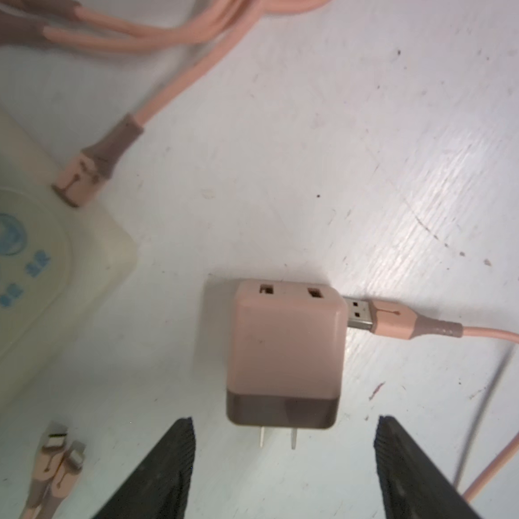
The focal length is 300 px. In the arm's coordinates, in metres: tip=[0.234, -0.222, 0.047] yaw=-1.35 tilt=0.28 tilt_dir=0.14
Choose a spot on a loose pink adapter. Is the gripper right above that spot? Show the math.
Loose pink adapter: pixel (284, 360)
Going straight down, the gripper lands at: (288, 411)
Offset right in the picture ≈ -0.001 m
Offset up in the picture ≈ 0.019 m
Picture right, in the arm's axes = (cos(yaw), sin(yaw)) = (cos(-1.35), sin(-1.35)) = (0.219, -0.976)
Picture up, in the arm's axes = (-sin(yaw), cos(yaw)) = (0.976, 0.219)
Move = offset right × picture right + offset up × picture up = -0.001 × (0.219, -0.976) + 0.019 × (0.976, 0.219) = (0.018, 0.005) m
New position = tip + move = (0.234, -0.222) + (0.018, 0.005) = (0.252, -0.217) m
Length of the move = √(0.018² + 0.005²) = 0.019 m
Lined up (within 0.02 m)? 0.019 < 0.02, so yes
